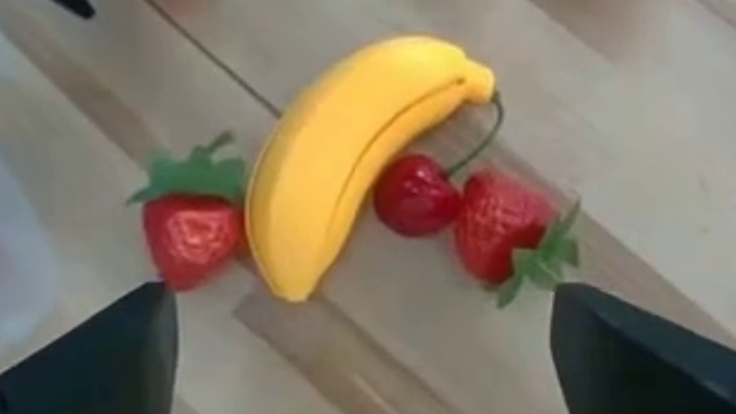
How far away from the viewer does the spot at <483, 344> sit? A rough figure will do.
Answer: 25 cm
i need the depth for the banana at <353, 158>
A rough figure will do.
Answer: 23 cm
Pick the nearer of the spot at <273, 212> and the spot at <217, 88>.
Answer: The spot at <273, 212>
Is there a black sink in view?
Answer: No
